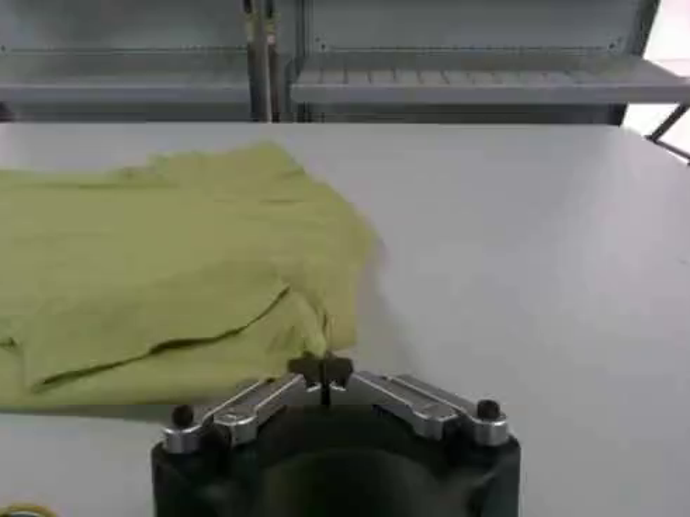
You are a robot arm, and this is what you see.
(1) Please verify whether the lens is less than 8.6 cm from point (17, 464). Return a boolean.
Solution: False
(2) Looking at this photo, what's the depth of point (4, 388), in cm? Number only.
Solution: 23.2
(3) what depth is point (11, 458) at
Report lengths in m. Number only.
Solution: 0.211
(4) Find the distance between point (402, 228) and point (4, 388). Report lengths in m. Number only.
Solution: 0.310
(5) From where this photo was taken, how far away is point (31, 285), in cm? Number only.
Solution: 28.9
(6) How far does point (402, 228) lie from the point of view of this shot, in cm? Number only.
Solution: 41.5
